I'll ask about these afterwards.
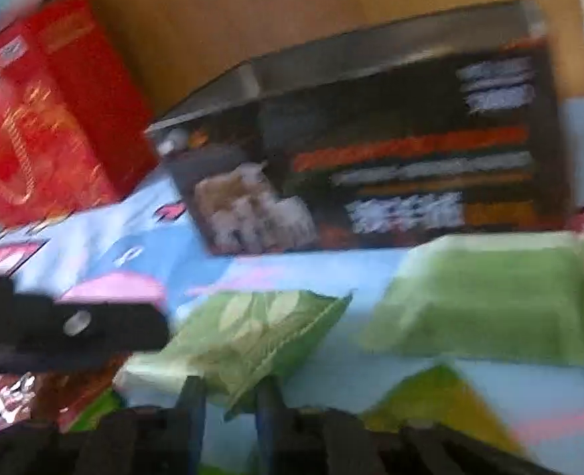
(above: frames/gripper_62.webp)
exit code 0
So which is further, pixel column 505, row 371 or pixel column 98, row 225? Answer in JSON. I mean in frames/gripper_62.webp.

{"result": "pixel column 98, row 225"}

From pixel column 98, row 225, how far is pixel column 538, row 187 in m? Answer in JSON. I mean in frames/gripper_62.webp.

{"result_m": 0.334}

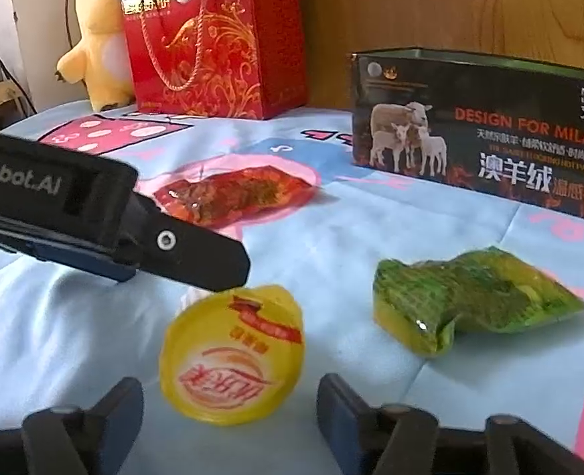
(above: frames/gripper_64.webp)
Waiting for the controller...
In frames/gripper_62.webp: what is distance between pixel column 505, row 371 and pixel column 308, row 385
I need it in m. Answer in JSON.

{"result_m": 0.068}

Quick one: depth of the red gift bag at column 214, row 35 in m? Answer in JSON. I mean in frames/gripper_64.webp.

{"result_m": 0.515}

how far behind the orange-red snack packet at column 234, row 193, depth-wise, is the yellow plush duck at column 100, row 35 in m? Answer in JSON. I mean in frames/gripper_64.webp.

{"result_m": 0.299}

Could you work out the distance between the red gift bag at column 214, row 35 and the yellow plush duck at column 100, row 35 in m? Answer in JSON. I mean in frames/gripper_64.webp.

{"result_m": 0.202}

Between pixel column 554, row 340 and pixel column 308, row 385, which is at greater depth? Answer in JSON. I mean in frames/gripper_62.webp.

{"result": "pixel column 308, row 385"}

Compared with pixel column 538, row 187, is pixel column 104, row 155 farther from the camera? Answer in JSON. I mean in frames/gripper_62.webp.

{"result": true}

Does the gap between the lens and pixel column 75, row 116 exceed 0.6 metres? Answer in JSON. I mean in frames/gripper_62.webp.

{"result": false}

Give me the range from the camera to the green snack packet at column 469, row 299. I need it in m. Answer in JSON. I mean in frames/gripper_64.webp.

{"result_m": 0.186}

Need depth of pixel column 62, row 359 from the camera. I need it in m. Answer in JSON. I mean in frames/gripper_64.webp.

{"result_m": 0.184}

